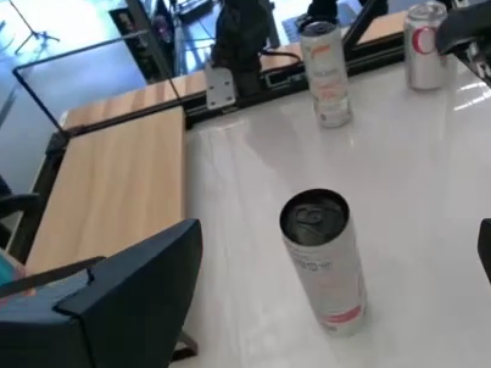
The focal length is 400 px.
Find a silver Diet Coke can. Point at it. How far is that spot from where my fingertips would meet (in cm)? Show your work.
Where the fingertips would meet: pixel (341, 236), depth ≈ 11.0 cm
Silver Diet Coke can: pixel (427, 65), depth ≈ 60.6 cm
Ahead = object depth - fingertip depth = 60.6 - 11.0 = 49.6 cm
Right of the fingertips ≈ 17.9 cm
Down from the fingertips ≈ -17.7 cm
Distance = sqrt(ahead^2 + right^2 + down^2) = sqrt(49.6^2 + 17.9^2 + (-17.7)^2) = 55.6 cm
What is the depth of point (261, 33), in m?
0.621
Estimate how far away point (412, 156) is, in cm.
54.5
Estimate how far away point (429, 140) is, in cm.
56.2
